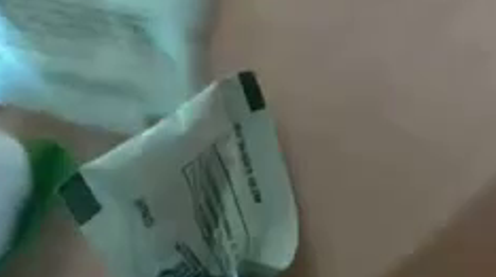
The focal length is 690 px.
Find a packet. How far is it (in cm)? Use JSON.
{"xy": [183, 208], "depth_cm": 10.8}
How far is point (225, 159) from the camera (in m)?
0.106
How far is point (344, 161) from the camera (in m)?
0.107
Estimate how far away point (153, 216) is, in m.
0.108
